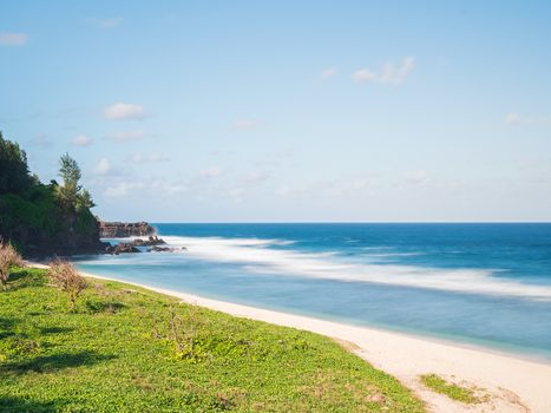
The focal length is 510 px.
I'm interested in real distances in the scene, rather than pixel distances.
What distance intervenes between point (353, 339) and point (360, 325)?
8.40m

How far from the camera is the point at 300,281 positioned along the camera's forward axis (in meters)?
72.4

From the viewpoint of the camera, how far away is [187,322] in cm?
3201

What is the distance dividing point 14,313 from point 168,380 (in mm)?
15818

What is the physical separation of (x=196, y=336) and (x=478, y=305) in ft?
119

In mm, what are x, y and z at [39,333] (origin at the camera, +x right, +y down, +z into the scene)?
(-12598, 6775, 26771)

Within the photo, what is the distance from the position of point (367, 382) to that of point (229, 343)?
7.52 meters

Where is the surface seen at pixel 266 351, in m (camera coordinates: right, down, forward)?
(-0.51, 7.55, 26.89)

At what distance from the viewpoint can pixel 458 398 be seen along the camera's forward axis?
77.2 feet

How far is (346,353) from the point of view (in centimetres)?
2935

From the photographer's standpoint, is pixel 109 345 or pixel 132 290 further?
pixel 132 290

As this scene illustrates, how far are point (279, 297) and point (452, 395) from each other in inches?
1353

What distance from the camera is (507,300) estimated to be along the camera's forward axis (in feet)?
189

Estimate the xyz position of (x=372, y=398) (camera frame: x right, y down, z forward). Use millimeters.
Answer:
(3926, 7823, 21253)

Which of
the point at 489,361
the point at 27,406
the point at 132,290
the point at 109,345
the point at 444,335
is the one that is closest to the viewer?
the point at 27,406

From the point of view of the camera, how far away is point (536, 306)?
177ft

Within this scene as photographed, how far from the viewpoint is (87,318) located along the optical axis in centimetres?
3179

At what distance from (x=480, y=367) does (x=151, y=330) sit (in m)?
19.0

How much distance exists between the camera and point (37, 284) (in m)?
43.0

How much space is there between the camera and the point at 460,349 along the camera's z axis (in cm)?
3513

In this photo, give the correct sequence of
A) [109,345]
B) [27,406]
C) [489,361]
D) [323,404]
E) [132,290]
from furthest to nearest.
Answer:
1. [132,290]
2. [489,361]
3. [109,345]
4. [323,404]
5. [27,406]

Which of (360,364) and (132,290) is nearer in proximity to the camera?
(360,364)

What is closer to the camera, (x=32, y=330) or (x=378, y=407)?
(x=378, y=407)
